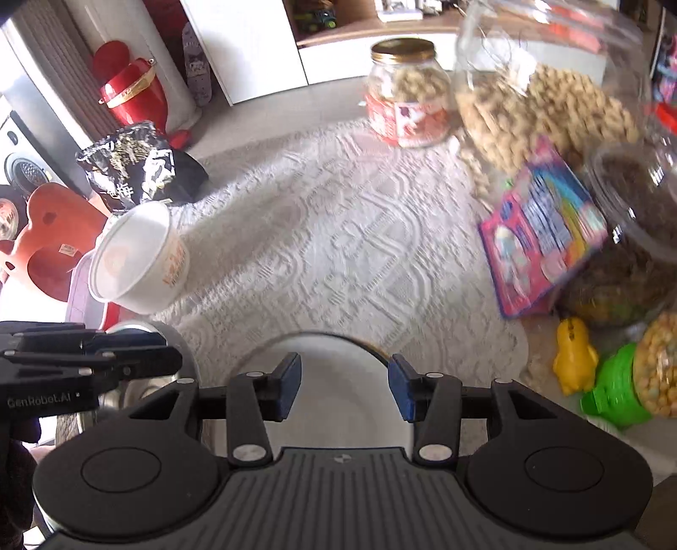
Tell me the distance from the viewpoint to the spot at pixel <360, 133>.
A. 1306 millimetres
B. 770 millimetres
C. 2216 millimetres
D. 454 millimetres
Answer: D
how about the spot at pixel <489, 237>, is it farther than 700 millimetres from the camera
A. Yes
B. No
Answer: B
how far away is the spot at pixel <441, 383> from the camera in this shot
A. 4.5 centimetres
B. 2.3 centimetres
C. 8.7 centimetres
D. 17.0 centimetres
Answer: C
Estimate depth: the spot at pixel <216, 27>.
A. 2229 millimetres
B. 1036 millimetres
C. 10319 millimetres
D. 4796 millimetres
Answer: B
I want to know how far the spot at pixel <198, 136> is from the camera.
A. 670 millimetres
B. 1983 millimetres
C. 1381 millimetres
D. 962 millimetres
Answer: C
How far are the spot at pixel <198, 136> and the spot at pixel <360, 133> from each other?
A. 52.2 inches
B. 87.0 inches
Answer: A
